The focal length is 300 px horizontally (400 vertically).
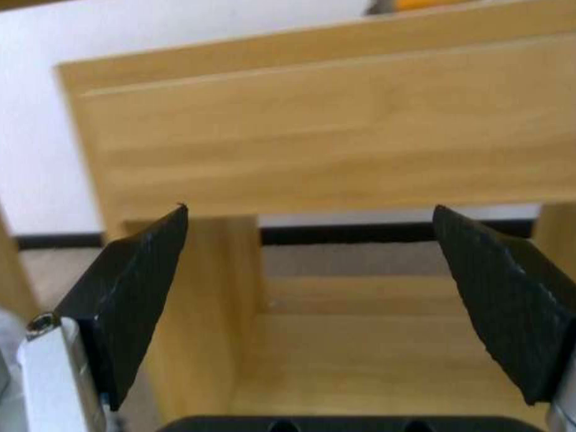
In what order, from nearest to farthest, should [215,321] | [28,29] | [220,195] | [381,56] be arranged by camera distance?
1. [381,56]
2. [220,195]
3. [215,321]
4. [28,29]

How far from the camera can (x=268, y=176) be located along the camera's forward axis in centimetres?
22.7

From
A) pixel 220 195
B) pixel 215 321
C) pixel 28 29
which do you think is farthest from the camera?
pixel 28 29

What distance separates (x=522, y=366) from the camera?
0.082 m

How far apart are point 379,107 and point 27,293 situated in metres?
1.077

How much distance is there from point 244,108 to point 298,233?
2.595ft

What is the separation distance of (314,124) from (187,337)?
0.271 metres

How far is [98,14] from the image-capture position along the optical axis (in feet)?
2.798

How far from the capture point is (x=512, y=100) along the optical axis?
0.604 feet

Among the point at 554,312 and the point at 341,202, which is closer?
the point at 554,312

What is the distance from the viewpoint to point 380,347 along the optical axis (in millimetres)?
530

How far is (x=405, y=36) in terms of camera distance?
0.177 m

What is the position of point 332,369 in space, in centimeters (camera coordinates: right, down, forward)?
(7.5, 19.6, 51.1)

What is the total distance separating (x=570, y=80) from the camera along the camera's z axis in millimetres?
174

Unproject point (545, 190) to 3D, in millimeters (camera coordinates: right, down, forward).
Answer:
(171, -13, 199)

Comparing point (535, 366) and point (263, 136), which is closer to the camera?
point (535, 366)

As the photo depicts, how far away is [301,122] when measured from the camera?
0.685 ft

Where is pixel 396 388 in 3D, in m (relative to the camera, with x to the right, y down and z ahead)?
(0.171, 0.203, 0.470)

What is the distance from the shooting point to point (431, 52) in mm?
179

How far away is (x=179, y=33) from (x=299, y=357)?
0.710m

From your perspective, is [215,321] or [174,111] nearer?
[174,111]

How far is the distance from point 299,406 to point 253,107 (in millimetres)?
388

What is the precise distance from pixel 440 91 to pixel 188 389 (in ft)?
1.195
